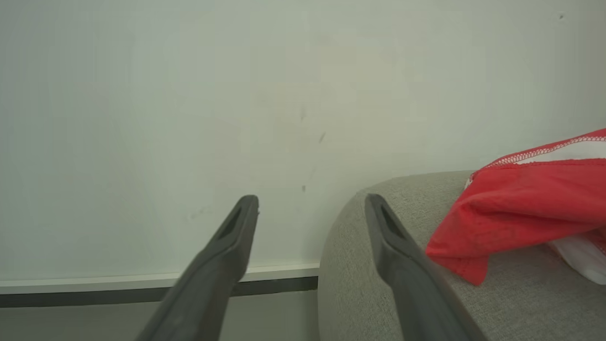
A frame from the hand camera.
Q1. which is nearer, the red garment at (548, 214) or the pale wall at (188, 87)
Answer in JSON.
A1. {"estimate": "red garment"}

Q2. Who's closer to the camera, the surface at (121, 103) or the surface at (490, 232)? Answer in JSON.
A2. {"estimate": "surface at (490, 232)"}

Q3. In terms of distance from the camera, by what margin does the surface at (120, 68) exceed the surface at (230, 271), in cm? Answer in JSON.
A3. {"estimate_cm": 29.8}

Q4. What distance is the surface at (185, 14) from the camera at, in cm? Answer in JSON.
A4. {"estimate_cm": 36.5}

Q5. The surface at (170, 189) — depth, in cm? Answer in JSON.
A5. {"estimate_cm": 45.0}

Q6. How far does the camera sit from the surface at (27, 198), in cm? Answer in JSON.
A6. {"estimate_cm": 44.0}

